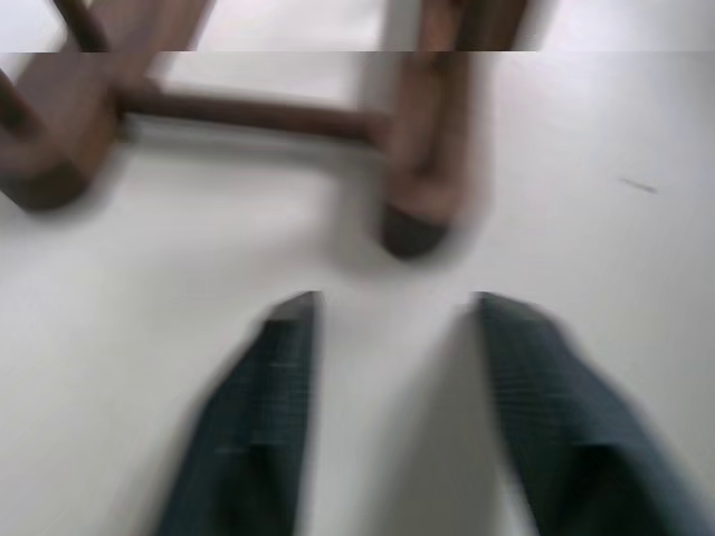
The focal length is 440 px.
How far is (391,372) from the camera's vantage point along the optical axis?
101mm

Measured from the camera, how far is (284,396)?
68 mm

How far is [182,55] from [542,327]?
154mm

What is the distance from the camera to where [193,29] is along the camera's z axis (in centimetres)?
16.5

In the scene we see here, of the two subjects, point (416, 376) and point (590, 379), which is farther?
point (416, 376)

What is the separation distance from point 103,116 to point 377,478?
5.00 inches

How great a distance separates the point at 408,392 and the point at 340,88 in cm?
10.2

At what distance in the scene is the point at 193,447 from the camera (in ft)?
0.205

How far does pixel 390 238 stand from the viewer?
111 millimetres

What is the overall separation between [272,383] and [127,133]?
113 millimetres

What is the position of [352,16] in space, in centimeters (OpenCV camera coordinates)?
(-0.2, -9.7, 16.6)

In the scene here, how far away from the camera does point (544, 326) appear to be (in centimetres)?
7.8

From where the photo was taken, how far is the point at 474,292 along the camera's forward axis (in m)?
0.111

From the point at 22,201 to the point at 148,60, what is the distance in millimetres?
60

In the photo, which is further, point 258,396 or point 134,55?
point 134,55

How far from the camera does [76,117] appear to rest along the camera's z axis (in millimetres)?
124

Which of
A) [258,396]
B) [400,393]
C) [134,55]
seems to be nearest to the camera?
[258,396]

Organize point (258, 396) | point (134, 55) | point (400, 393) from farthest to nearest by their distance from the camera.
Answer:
1. point (134, 55)
2. point (400, 393)
3. point (258, 396)

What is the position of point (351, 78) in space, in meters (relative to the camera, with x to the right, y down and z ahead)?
(-0.002, -0.065, 0.149)

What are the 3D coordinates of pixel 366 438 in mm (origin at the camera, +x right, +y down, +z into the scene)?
(2, 36, 93)

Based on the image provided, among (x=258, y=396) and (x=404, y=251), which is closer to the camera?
(x=258, y=396)

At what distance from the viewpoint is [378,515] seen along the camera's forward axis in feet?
0.280
